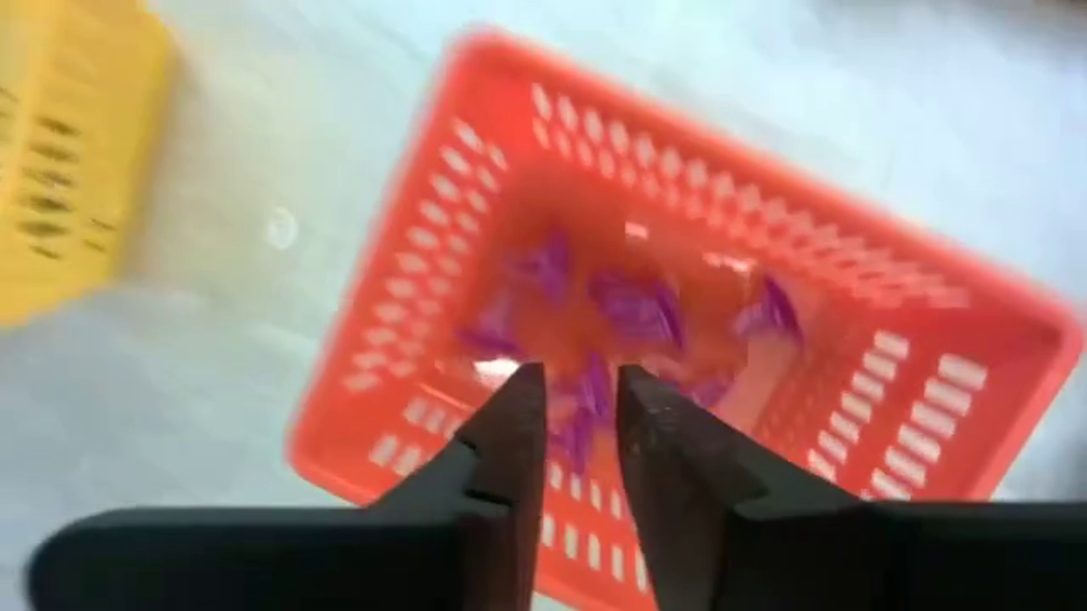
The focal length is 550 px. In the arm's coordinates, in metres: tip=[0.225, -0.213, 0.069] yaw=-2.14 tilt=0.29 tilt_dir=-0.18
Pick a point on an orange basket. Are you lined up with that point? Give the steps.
Orange basket: at (901, 406)
Spot straight below the gripper: (597, 340)
Error right in the picture ≈ 0.085 m
Error up in the picture ≈ -0.014 m
Picture right, in the arm's axes = (cos(yaw), sin(yaw)) = (cos(-2.14), sin(-2.14)) = (-0.539, -0.842)
Picture up, in the arm's axes = (-sin(yaw), cos(yaw)) = (0.842, -0.539)
Move = error right × picture right + error up × picture up = 0.085 × (-0.539, -0.842) + (-0.014) × (0.842, -0.539) = (-0.058, -0.064) m
Target = tip + move = (0.225, -0.213) + (-0.058, -0.064) = (0.167, -0.277) m
Distance to move = √((-0.058)² + (-0.064)²) = 0.086 m
Lined up (within 0.02 m)? 0.086 ≥ 0.02, so no
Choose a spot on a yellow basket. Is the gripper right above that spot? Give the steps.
Yellow basket: at (85, 48)
Spot straight below the gripper: (597, 340)
Error right in the picture ≈ -0.143 m
Error up in the picture ≈ 0.084 m
Picture right, in the arm's axes = (cos(yaw), sin(yaw)) = (cos(-2.14), sin(-2.14)) = (-0.539, -0.842)
Picture up, in the arm's axes = (-sin(yaw), cos(yaw)) = (0.842, -0.539)
Move = error right × picture right + error up × picture up = -0.143 × (-0.539, -0.842) + 0.084 × (0.842, -0.539) = (0.148, 0.075) m
Target = tip + move = (0.225, -0.213) + (0.148, 0.075) = (0.373, -0.138) m
Distance to move = √(0.148² + 0.075²) = 0.166 m
Lined up (within 0.02 m)? 0.166 ≥ 0.02, so no
